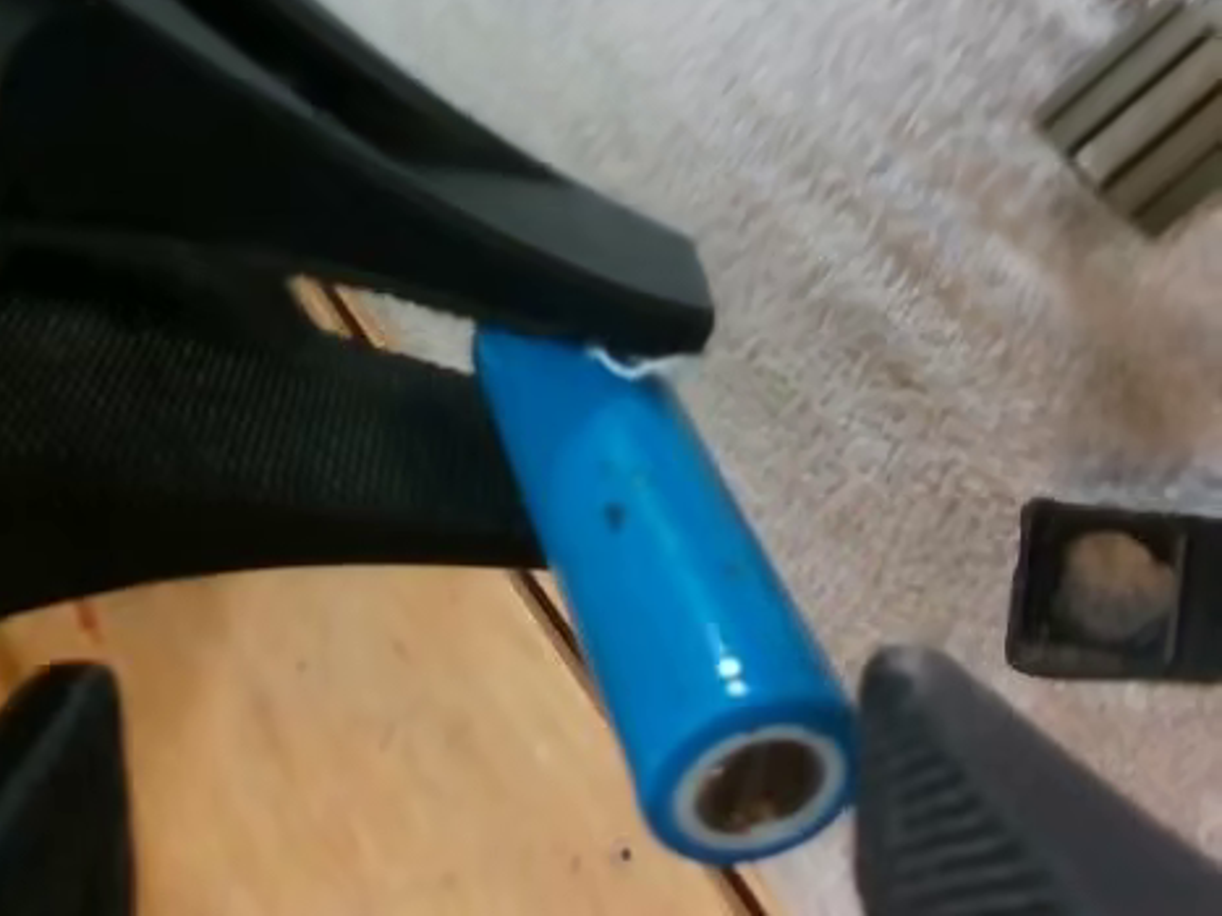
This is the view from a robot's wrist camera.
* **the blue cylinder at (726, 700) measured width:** 0.7 inches
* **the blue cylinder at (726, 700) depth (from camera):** 5.0 inches
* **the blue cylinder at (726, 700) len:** 1.9 inches
